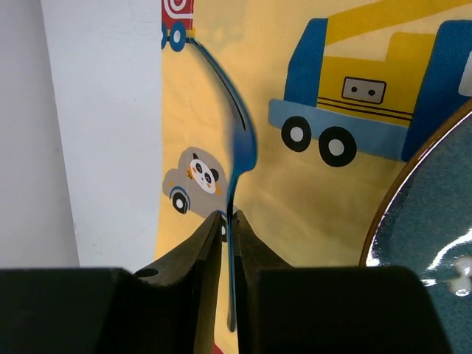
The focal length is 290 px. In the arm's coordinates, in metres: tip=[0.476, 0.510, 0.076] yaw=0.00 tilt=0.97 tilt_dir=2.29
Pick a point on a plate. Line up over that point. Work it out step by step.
Plate: at (436, 243)
Spot straight below the gripper: (266, 203)
Error right in the image: about 0.088 m
Error up in the image: about 0.006 m (measured in the arm's xy plane; from this camera angle, the point appears below the landing spot)
Image right, in the arm's axes = (cos(yaw), sin(yaw)) = (cos(0.00), sin(0.00)) = (1.000, 0.000)
Image up, in the arm's axes = (-sin(yaw), cos(yaw)) = (0.000, 1.000)
Move = error right * image right + error up * image up = 0.088 * (1.000, 0.000) + 0.006 * (0.000, 1.000) = (0.088, 0.006) m
Goal = tip + move = (0.476, 0.510) + (0.088, 0.006) = (0.564, 0.516) m
Distance to move = sqrt(0.088^2 + 0.006^2) = 0.088 m
Already lined up (within 0.02 m)? 0.088 >= 0.02, so no
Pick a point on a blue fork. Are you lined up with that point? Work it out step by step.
Blue fork: at (237, 133)
Spot straight below the gripper: (266, 203)
Error right in the image: about -0.019 m
Error up in the image: about 0.040 m
Image right, in the arm's axes = (cos(yaw), sin(yaw)) = (cos(0.00), sin(0.00)) = (1.000, 0.000)
Image up, in the arm's axes = (-sin(yaw), cos(yaw)) = (0.000, 1.000)
Move = error right * image right + error up * image up = -0.019 * (1.000, 0.000) + 0.040 * (0.000, 1.000) = (-0.019, 0.040) m
Goal = tip + move = (0.476, 0.510) + (-0.019, 0.040) = (0.457, 0.550) m
Distance to move = sqrt((-0.019)^2 + 0.040^2) = 0.044 m
Lined up (within 0.02 m)? 0.044 >= 0.02, so no
